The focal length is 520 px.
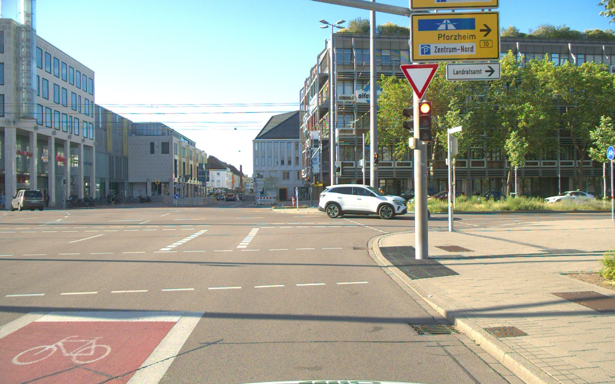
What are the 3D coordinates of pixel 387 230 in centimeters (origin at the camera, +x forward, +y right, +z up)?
(1898, 274, -147)

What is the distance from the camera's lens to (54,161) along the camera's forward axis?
70.6 meters

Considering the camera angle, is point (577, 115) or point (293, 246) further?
point (577, 115)

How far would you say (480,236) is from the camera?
1580cm

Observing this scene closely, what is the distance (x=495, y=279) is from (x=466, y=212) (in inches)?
852

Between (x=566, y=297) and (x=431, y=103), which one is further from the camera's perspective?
(x=431, y=103)

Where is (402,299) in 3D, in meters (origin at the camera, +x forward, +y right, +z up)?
(7.29, 1.26, -1.49)

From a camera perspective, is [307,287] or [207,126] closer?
[307,287]

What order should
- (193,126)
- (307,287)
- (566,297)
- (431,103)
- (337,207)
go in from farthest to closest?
(431,103)
(193,126)
(337,207)
(307,287)
(566,297)

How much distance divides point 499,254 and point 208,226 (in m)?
12.7

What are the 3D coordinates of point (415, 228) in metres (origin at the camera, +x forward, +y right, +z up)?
(20.30, 4.04, -1.48)

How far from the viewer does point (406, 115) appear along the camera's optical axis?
69.7 meters

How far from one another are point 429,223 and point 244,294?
1635 centimetres

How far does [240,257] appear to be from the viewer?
11.5m

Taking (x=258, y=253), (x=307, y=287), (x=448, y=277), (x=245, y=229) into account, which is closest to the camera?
(x=307, y=287)

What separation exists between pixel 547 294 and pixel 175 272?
625cm

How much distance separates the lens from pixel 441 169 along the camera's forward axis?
67.4m

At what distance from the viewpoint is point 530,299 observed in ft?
22.8

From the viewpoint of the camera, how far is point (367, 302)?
280 inches

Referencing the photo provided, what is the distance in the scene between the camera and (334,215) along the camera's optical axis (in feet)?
88.8

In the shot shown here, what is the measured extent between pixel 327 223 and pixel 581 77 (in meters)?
47.7

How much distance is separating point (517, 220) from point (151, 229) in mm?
16490

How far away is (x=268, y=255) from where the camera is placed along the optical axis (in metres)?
11.9
